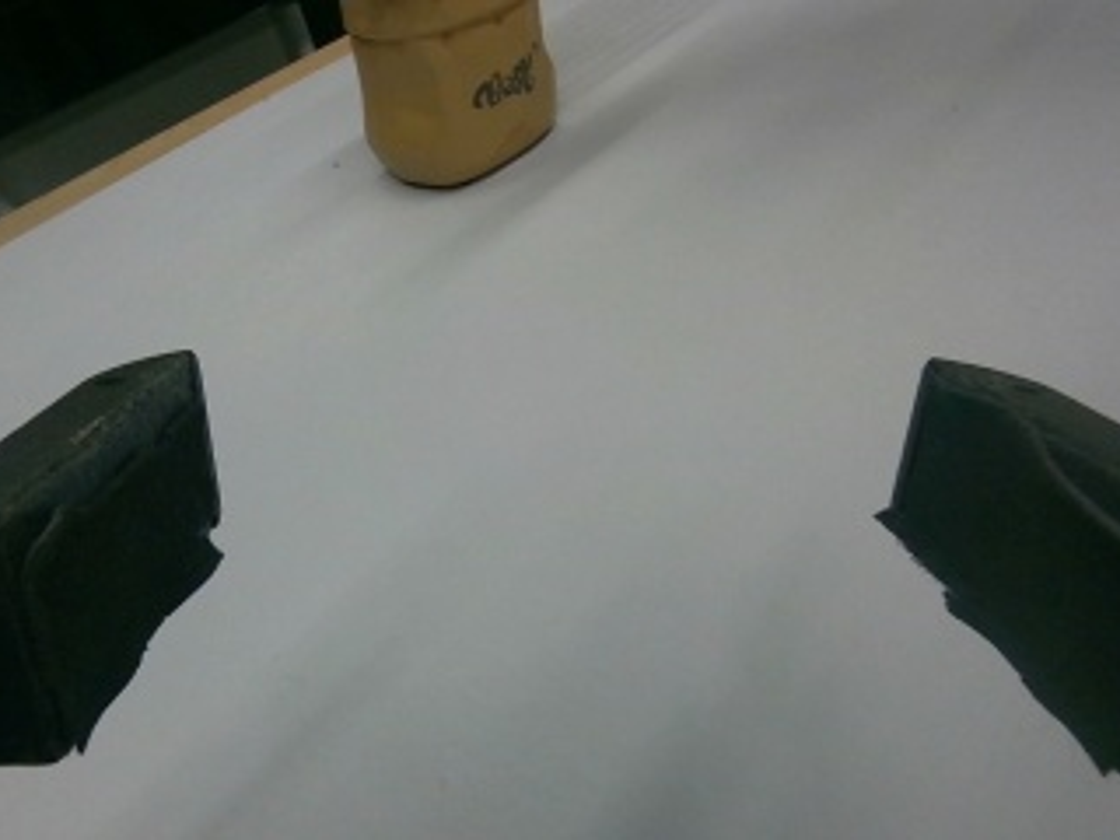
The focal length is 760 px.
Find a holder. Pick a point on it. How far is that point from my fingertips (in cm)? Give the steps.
Where the fingertips would meet: at (568, 433), depth ~ 11.2 cm
Holder: at (453, 85), depth ~ 28.8 cm
Ahead = object depth - fingertip depth = 28.8 - 11.2 = 17.6 cm
Right of the fingertips ~ -2.8 cm
Down from the fingertips ~ -12.9 cm
Total distance = sqrt(ahead**2 + right**2 + down**2) = sqrt(17.6**2 + (-2.8)**2 + (-12.9)**2) = 22.0 cm
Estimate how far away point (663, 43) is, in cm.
38.3
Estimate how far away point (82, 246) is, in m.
0.356
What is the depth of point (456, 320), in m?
0.251
